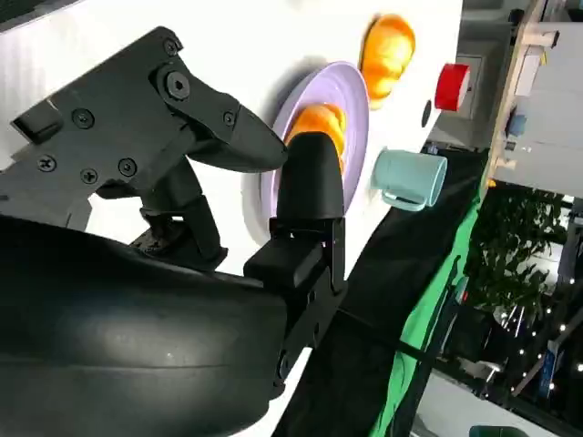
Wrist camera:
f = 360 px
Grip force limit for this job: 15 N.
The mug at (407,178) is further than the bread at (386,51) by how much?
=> 14.1 centimeters
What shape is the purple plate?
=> The purple plate is round.
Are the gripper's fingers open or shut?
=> The gripper's fingers are open.
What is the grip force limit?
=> The grip force limit is 15 N.
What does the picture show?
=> A black robot gripper reaches over a white table with bread-like items, a purple plate, a light blue mug and a red object, with a cluttered room beyond.
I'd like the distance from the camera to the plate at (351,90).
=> 37.9 centimeters
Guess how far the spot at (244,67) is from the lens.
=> 25.8 centimeters
